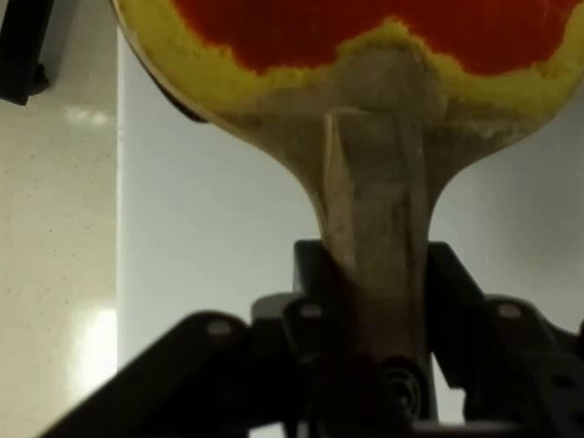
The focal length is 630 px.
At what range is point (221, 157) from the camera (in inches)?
9.32

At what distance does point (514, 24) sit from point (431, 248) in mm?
59

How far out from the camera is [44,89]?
44.54 inches

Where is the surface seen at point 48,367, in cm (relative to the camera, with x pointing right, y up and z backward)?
(-46.7, -28.5, -118.7)

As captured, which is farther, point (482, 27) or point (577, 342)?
point (482, 27)

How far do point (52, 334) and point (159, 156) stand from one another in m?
1.06

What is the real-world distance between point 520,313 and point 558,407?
3.7 cm

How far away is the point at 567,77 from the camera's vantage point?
161 mm

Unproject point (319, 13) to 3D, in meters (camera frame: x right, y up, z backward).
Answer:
(0.006, 0.049, -0.150)

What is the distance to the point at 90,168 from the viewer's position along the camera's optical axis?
1147 mm

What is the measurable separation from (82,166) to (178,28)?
106.8 cm

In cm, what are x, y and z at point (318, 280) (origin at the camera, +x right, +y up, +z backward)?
(0.6, -1.4, -14.3)

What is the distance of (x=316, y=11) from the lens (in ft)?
0.49

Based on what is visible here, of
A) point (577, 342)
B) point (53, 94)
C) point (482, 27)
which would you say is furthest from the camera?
point (53, 94)

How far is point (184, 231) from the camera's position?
0.778ft

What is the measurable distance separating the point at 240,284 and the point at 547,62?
0.426ft

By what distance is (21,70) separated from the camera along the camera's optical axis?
1.05m

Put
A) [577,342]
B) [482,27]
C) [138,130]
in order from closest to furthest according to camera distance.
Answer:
[577,342] < [482,27] < [138,130]

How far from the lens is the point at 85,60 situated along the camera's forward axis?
3.690 ft

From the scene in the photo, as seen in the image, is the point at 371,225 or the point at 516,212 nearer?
the point at 371,225

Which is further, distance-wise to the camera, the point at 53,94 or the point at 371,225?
the point at 53,94

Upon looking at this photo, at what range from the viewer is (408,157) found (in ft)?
0.49

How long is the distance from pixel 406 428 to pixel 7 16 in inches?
44.97
